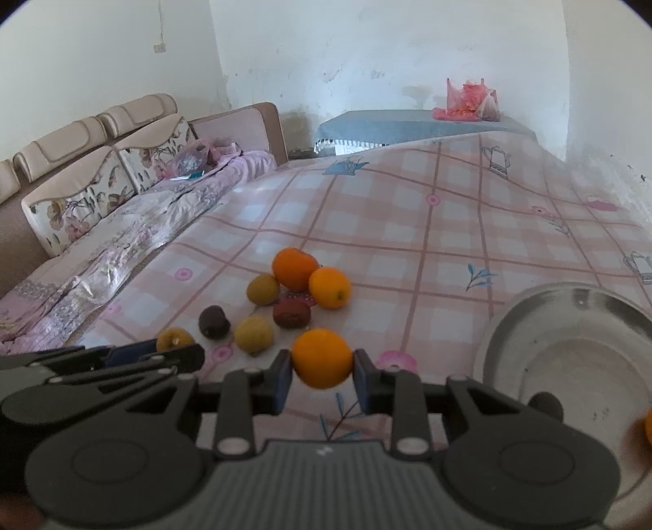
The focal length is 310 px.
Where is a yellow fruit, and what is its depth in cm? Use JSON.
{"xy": [254, 334], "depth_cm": 20.9}
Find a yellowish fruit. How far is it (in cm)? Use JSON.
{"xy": [263, 289], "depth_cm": 24.8}
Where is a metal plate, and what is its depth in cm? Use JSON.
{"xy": [578, 343], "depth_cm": 16.9}
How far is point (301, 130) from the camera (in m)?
2.348
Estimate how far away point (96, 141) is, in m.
1.088
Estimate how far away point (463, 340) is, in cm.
19.9
